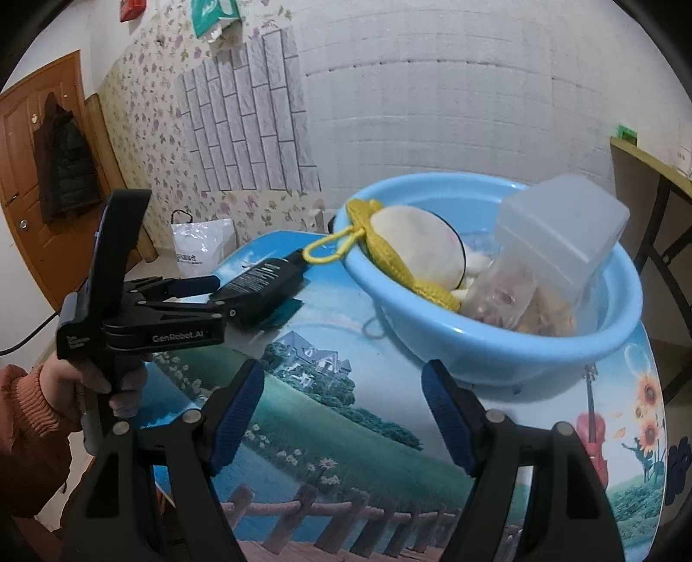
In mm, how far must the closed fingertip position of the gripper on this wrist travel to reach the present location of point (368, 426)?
65

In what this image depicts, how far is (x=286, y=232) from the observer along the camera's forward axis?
407 millimetres

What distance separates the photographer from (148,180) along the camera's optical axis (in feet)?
3.885

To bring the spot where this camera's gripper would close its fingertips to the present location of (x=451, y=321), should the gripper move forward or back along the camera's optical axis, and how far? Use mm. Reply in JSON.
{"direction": "back", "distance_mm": 29}

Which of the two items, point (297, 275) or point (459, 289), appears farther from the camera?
point (297, 275)

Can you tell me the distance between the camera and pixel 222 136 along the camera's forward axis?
0.825m

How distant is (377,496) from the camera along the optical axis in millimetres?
123

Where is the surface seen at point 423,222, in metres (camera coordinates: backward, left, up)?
(-0.164, -0.052, 0.045)

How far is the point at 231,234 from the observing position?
1.127 meters

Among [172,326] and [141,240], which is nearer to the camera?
[172,326]

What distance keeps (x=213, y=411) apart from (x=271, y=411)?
0.373ft

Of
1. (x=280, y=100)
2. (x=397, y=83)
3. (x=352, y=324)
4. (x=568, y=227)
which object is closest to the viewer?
(x=568, y=227)

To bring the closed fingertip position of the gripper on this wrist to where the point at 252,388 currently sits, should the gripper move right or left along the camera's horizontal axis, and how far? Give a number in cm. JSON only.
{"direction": "left", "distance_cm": 3.8}

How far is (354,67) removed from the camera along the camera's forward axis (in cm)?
52.2

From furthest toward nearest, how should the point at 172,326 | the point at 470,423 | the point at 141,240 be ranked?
the point at 141,240 → the point at 172,326 → the point at 470,423

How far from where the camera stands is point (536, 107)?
0.396 meters

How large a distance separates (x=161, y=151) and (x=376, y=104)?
1124 millimetres

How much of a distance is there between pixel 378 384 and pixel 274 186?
894mm

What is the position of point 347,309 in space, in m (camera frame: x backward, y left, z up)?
(-0.253, -0.004, -0.016)

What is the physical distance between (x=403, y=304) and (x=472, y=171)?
0.665 metres

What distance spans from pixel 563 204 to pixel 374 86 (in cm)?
66.8

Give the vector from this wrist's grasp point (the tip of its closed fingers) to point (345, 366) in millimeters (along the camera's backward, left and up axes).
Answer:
(-74, -1, -22)

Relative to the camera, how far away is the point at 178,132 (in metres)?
0.878

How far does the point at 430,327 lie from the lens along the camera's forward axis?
10.5 cm

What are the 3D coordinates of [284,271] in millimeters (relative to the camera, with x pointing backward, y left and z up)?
(-271, 61, 22)

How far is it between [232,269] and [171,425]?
30.3 centimetres

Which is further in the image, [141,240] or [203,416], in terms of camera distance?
[141,240]
